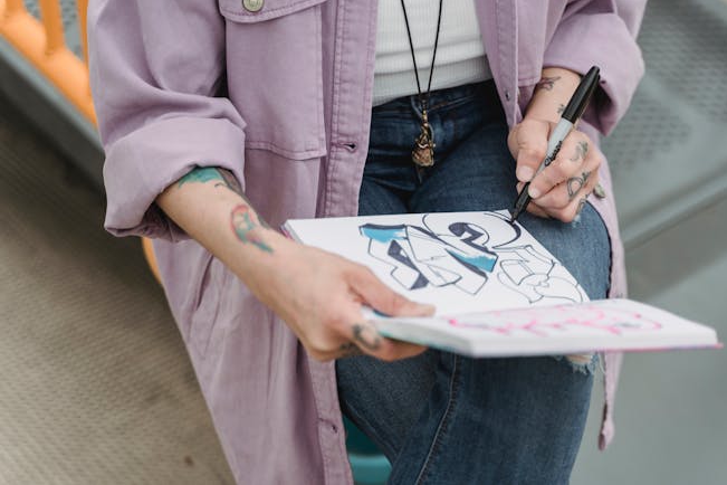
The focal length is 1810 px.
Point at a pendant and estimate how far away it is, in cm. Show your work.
Location: (423, 144)
Edge pixels: (422, 167), (423, 107)
Size in pixels = √((423 - 422)² + (167 - 107)²) = 60 px
Real size ≈ 5.2 cm
Depth = focal length × real size / size in pixels = 1810 × 5.2 / 60 = 156.9 cm
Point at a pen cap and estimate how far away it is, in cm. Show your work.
Location: (582, 95)
Edge pixels: (570, 121), (598, 67)
Size in pixels = √((598 - 570)² + (121 - 67)²) = 61 px
Real size ≈ 5.1 cm
Depth = focal length × real size / size in pixels = 1810 × 5.1 / 61 = 151.3 cm
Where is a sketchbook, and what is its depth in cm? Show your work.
Location: (490, 288)
Edge pixels: (286, 225), (718, 345)
Size in pixels = √((718 - 286)² + (345 - 225)²) = 448 px
Real size ≈ 33.9 cm
Depth = focal length × real size / size in pixels = 1810 × 33.9 / 448 = 137.0 cm
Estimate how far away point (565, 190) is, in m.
1.509
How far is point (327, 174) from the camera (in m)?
1.514
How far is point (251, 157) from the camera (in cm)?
150.8
